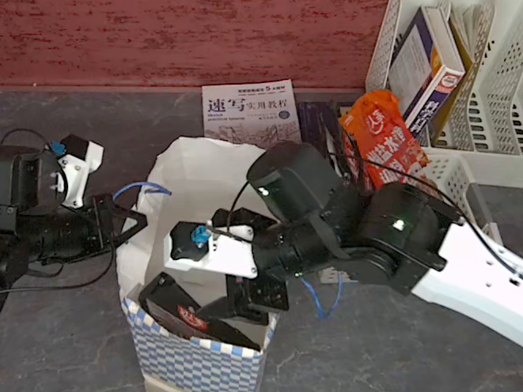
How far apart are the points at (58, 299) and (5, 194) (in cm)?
42.7
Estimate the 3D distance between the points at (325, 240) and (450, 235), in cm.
10.1
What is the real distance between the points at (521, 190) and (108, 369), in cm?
81.1
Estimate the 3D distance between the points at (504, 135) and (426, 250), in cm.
75.5
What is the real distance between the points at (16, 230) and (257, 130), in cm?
64.5
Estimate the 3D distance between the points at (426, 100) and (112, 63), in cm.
63.3
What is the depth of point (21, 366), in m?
0.865
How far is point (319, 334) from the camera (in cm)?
90.6
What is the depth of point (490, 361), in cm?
87.6
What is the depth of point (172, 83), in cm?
126.3
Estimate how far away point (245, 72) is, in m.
1.238
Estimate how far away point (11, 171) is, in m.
0.565
